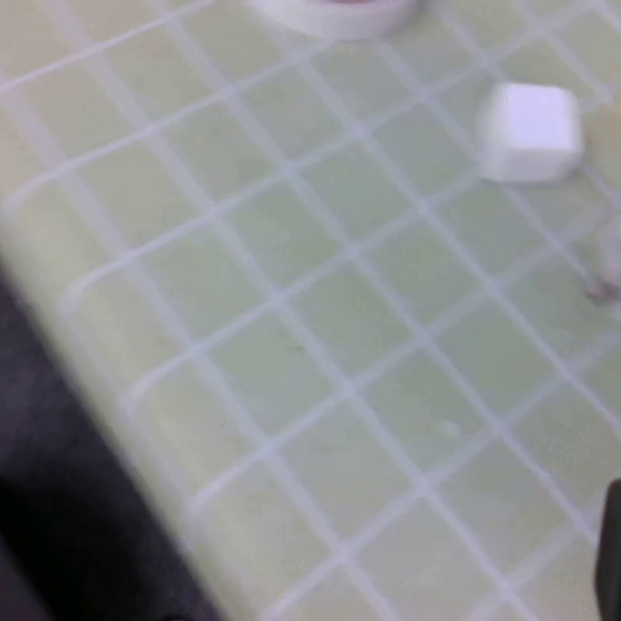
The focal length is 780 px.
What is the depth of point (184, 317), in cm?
30.9
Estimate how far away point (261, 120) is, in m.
0.350
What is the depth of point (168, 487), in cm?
29.2
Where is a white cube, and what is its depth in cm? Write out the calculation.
Pixel: (529, 135)
Opposite edges: (478, 133), (581, 133)
Size in the image = 581 − 478 = 103 px
True size ≈ 4.7 cm
Depth = focal length × true size ÷ size in the image = 780 × 4.7 ÷ 103 = 35.6 cm
